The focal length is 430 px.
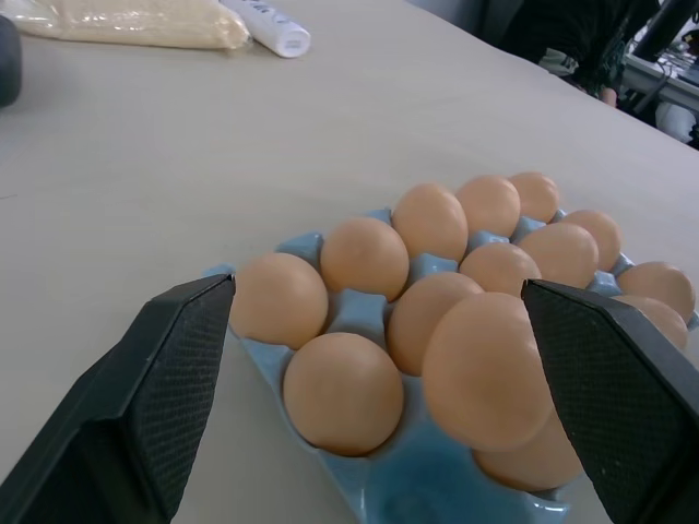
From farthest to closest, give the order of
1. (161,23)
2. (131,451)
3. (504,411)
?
1. (161,23)
2. (504,411)
3. (131,451)

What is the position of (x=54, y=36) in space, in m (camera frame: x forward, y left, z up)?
(0.350, 0.243, 0.187)

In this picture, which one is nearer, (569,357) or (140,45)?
(569,357)

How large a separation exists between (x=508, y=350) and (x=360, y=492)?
0.201 ft

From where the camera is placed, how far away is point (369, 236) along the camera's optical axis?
184mm

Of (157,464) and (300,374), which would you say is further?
(300,374)

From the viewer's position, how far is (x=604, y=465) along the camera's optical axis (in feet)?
0.24

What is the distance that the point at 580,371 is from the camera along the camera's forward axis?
79mm

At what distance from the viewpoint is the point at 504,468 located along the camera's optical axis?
12.5 cm

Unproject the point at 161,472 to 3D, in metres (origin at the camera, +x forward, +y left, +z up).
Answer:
(0.065, 0.029, -0.032)

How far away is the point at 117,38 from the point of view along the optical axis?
37.2cm

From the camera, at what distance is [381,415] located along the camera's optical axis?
0.444ft

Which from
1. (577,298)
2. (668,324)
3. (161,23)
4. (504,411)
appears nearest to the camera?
(577,298)

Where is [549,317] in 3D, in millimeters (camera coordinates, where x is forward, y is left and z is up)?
(91, -42, -11)

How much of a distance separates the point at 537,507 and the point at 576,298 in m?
0.08

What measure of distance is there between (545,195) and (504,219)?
0.06 meters

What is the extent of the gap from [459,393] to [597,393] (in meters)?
0.05

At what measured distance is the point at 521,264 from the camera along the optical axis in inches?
7.50

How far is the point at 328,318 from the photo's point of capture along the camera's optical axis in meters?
0.17

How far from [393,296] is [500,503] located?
86 millimetres

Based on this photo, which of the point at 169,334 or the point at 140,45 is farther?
the point at 140,45

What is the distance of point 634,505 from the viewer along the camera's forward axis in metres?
0.07
